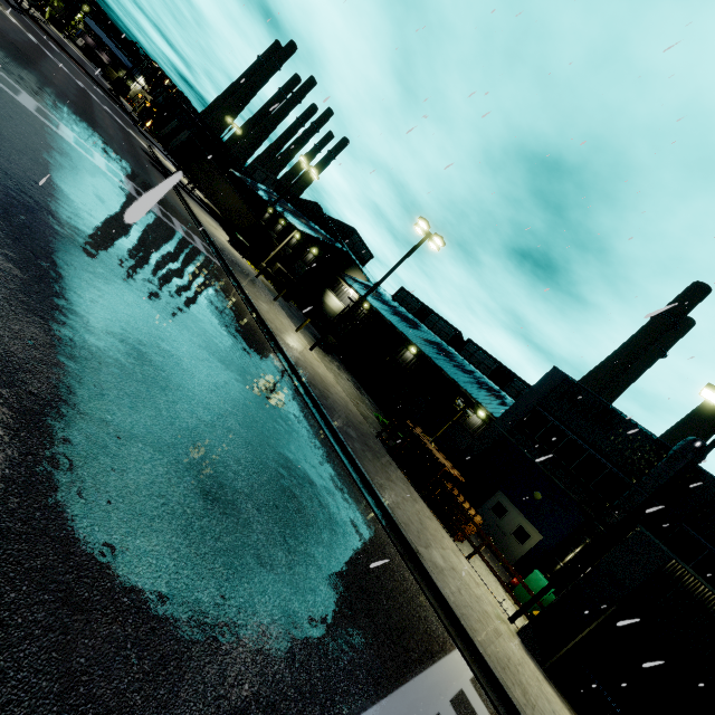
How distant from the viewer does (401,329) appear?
102ft

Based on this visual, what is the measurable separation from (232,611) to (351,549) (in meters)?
3.74

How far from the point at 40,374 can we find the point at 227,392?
4.09 metres

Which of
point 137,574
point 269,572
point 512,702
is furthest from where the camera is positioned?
point 512,702

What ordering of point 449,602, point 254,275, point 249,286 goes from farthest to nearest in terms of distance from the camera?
point 254,275
point 249,286
point 449,602

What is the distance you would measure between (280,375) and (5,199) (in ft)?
27.3

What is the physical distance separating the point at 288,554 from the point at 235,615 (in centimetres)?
163

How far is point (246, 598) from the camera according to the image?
4375 millimetres

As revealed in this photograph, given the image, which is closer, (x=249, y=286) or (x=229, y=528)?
(x=229, y=528)

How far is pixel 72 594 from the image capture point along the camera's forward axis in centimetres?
299

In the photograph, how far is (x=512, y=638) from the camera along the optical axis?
34.1 feet

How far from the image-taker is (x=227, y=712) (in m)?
3.25

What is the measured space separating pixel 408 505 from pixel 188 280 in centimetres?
1123

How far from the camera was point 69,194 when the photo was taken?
10086 millimetres

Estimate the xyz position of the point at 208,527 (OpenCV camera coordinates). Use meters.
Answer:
(-1.98, 2.27, 4.75)

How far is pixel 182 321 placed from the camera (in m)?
9.60

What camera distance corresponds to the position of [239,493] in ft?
19.2

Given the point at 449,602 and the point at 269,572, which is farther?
the point at 449,602

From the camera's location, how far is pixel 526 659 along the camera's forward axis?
999 cm

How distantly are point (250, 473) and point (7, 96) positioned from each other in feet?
53.9

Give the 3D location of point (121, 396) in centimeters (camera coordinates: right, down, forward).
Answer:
(-355, 58, 537)

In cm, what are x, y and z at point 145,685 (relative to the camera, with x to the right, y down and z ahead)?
(-173, 268, 292)

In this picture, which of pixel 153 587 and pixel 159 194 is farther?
pixel 153 587
